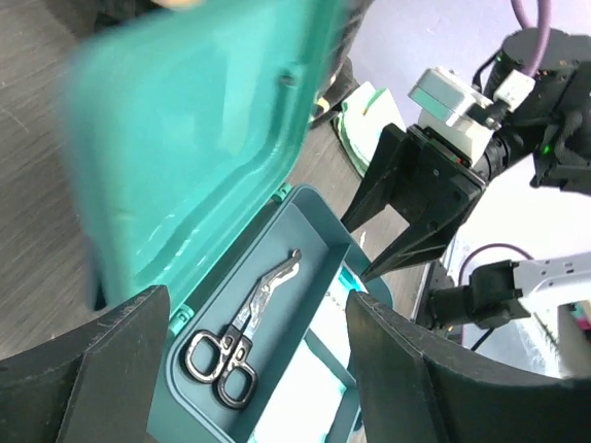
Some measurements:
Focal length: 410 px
Sideways move to line up with the scissors at (233, 347), please. Answer: left 18 mm
Measured only along the gripper's pointing direction, how far away from the fingertips is the medicine kit at (186, 105)? Answer: 93 mm
Looking down the gripper's axis, how far ahead of the tips is the scissors at (233, 347)? Answer: 44 mm
